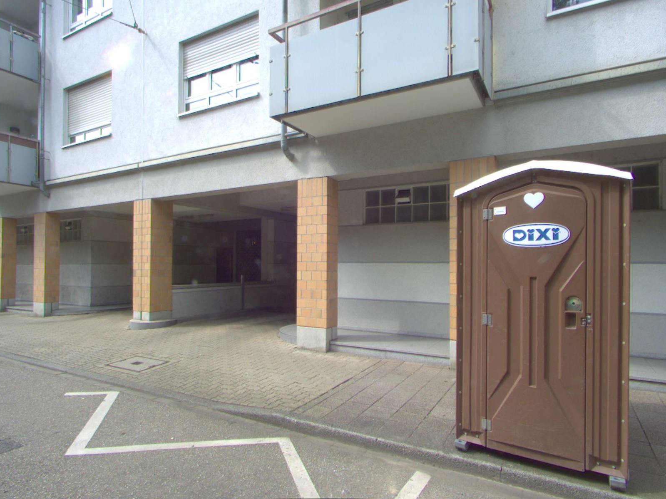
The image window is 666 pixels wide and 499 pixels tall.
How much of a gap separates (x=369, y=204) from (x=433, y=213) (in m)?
1.31

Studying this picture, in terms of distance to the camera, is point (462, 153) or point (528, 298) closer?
point (528, 298)

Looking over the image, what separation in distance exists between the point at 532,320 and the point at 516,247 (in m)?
0.53

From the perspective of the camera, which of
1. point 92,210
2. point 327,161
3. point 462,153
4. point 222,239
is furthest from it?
point 222,239

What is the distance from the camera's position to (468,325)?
5.61 m

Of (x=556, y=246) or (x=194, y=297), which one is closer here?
(x=556, y=246)

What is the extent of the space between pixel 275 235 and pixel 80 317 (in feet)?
19.0

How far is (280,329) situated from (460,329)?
4.10 meters

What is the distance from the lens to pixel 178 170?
28.1ft

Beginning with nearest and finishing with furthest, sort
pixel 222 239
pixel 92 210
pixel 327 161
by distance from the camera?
pixel 327 161 < pixel 92 210 < pixel 222 239

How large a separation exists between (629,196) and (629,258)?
15.6 inches

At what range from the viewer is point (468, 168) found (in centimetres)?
568

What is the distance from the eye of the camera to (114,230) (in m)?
12.9

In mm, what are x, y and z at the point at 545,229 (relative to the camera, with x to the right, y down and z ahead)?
(1526, -138, 2985)

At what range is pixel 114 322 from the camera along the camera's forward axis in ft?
31.4

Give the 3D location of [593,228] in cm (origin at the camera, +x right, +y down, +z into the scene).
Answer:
(179, -14, 286)

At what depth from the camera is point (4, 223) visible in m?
12.4

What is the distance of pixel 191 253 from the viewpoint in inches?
618

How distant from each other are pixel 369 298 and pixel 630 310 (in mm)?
5225

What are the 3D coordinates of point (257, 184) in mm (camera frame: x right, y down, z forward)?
(-1402, -1147, 7518)

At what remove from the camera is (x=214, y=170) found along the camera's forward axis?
26.3ft

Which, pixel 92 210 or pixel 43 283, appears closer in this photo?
pixel 43 283

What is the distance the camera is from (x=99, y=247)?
40.9ft
